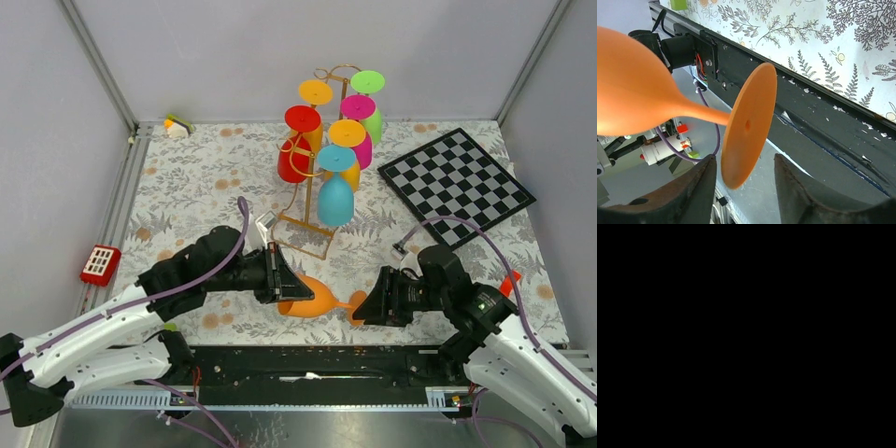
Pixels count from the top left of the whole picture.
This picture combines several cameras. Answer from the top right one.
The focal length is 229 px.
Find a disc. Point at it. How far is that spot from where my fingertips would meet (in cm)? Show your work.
Where the fingertips would meet: at (745, 157), depth ≈ 14.9 cm
Disc: at (744, 174), depth ≈ 14.1 cm
Ahead = object depth - fingertip depth = 14.1 - 14.9 = -0.8 cm
Right of the fingertips ≈ 0.0 cm
Down from the fingertips ≈ 1.0 cm
Total distance = √(ahead² + right² + down²) = √((-0.8)² + 0.0² + 1.0²) = 1.3 cm
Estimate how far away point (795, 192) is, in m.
0.088
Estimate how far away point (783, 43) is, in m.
0.282
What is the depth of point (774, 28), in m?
0.286
